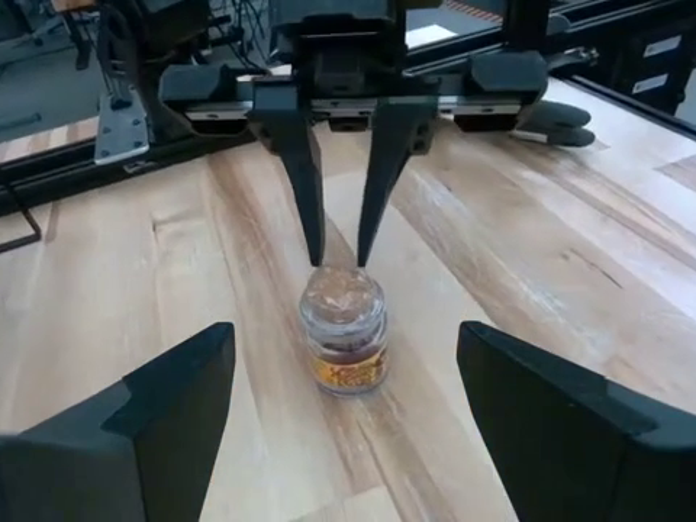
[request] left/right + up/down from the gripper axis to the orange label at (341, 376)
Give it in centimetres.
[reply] Right 0.4 cm, down 7.1 cm.
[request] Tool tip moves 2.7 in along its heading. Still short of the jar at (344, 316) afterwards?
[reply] Yes.
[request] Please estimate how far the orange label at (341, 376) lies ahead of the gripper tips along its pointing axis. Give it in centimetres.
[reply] Roughly 9.6 cm.
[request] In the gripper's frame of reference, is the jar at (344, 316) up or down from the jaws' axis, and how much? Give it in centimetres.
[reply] Down 3.5 cm.
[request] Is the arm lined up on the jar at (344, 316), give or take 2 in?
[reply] Yes.
